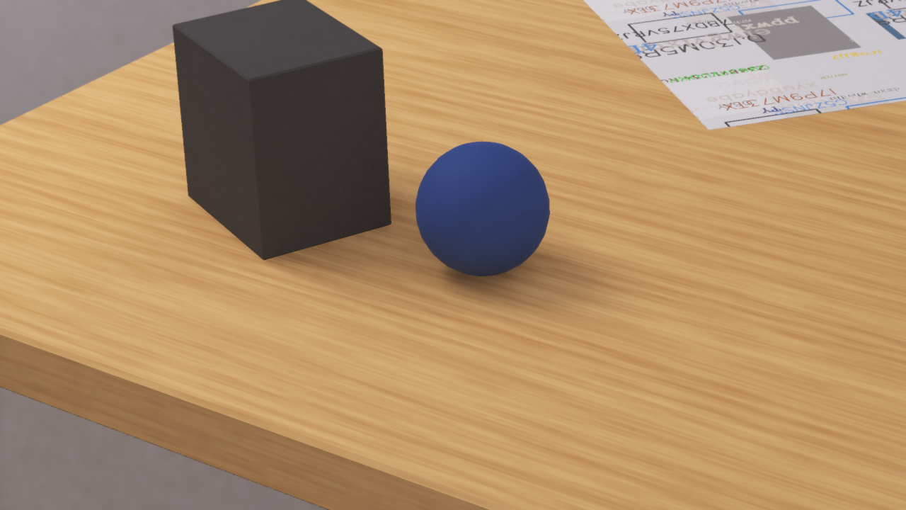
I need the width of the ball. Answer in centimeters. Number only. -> 5.6
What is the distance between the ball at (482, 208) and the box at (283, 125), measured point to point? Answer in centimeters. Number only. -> 9.7
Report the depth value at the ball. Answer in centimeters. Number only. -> 96.2
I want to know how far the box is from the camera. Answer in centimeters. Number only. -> 99.5
